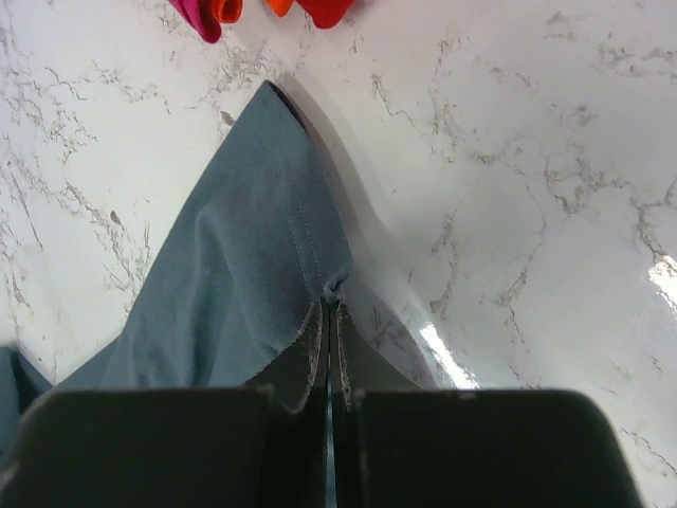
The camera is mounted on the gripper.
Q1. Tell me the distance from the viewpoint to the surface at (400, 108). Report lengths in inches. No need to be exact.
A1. Roughly 7 inches.

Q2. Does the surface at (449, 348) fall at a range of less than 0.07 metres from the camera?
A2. No.

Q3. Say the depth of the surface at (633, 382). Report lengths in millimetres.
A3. Roughly 137 millimetres.

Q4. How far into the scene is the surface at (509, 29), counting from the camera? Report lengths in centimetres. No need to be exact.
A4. Roughly 15 centimetres.

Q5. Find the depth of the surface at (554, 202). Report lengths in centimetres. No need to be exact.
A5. Roughly 15 centimetres.

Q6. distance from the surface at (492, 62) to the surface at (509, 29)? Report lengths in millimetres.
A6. Roughly 12 millimetres.

